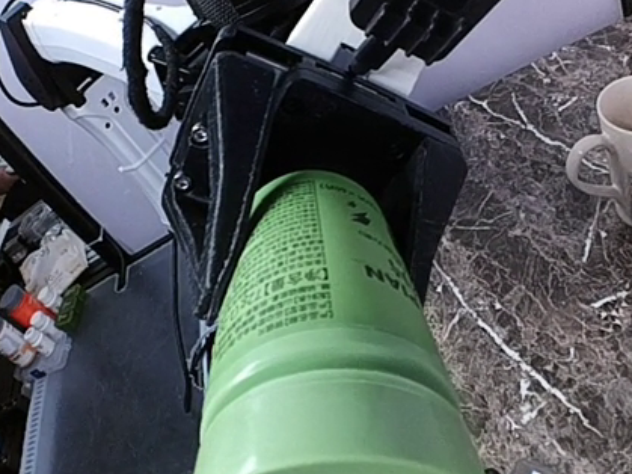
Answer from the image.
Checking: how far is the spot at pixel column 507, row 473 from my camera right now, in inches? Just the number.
15.1
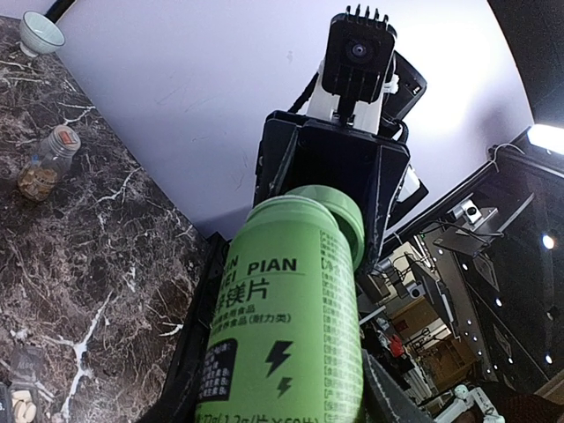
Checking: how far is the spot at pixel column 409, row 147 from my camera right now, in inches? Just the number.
26.0
